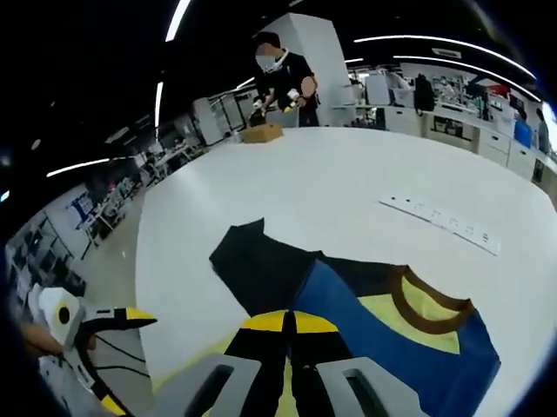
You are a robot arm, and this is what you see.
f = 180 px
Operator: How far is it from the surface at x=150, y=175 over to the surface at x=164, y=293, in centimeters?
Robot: 576.6 cm
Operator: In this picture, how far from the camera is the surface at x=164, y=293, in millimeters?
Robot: 316 mm
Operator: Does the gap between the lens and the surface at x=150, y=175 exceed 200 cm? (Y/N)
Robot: Y
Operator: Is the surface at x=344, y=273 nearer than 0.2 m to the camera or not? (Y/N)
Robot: N
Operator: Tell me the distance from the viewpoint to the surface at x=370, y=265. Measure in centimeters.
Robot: 25.4 cm
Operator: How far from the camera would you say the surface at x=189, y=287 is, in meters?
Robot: 0.311 m
